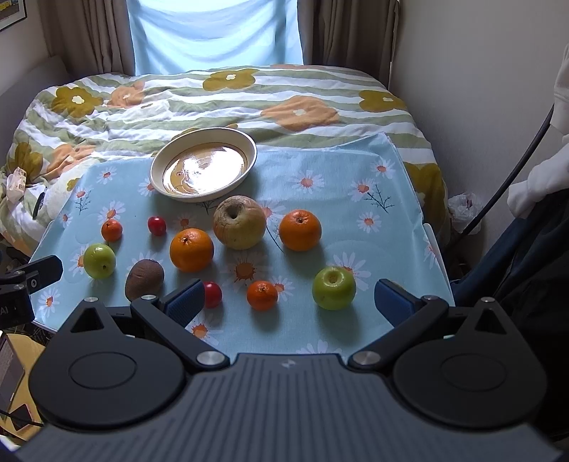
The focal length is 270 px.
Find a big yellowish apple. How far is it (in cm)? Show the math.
Position in the image: (239, 221)
Edges: (239, 195), (239, 250)
Apparent size = 250 - 195 = 55 px
Real size ≈ 7.2 cm
Distance from the camera = focal length · real size / apparent size = 270 · 7.2 / 55 = 35.3 cm
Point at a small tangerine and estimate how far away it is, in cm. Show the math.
Position in the image: (262, 295)
Edges: (246, 295), (277, 295)
Apparent size = 277 - 246 = 31 px
Real size ≈ 3.7 cm
Distance from the camera = focal length · real size / apparent size = 270 · 3.7 / 31 = 32.2 cm
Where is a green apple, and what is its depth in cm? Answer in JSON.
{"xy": [99, 260], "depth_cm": 30.2}
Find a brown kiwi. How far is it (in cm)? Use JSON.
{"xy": [144, 279], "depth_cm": 29.8}
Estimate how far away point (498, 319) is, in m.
0.06
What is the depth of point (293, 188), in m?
0.44
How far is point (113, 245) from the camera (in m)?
0.37
